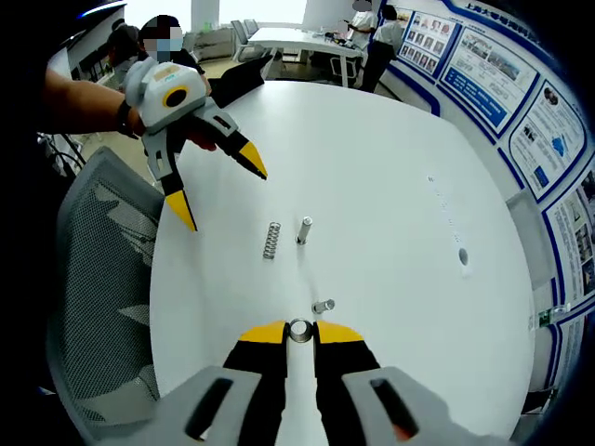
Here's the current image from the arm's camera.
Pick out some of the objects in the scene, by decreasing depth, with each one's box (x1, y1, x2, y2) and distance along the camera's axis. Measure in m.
black mesh chair: [330, 57, 361, 85]; 1.596 m
white desk: [150, 81, 534, 445]; 0.339 m
metal spring: [263, 222, 281, 260]; 0.288 m
metal bolt: [297, 216, 312, 245]; 0.237 m
metal bolt: [311, 299, 335, 314]; 0.221 m

